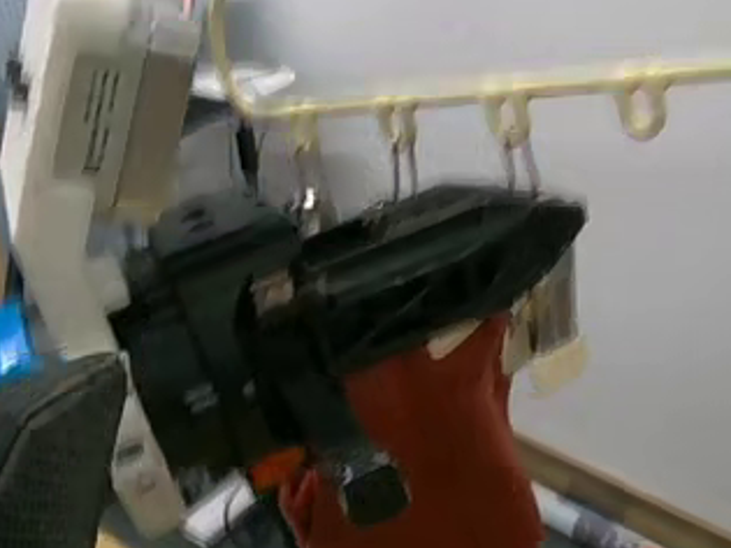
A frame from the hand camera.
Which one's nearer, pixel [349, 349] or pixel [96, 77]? pixel [96, 77]
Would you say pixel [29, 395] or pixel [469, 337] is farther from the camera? pixel [469, 337]
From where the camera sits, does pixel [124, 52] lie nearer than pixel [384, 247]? yes
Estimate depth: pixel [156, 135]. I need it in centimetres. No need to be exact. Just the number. 18
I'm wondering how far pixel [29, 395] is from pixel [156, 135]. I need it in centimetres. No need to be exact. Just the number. 10
